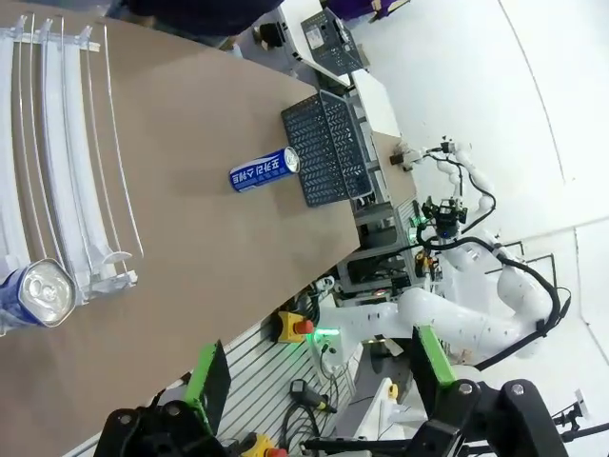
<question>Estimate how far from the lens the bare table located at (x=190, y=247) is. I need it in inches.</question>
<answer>21.2</answer>
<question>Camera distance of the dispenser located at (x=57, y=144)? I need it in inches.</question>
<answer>13.8</answer>
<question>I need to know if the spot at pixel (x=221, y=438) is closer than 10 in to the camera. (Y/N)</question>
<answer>N</answer>
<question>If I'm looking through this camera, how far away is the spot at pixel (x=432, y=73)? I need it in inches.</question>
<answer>163.2</answer>
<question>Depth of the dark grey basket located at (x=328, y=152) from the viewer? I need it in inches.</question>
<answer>32.9</answer>
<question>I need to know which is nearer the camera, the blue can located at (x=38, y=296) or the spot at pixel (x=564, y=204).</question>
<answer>blue can located at (x=38, y=296)</answer>
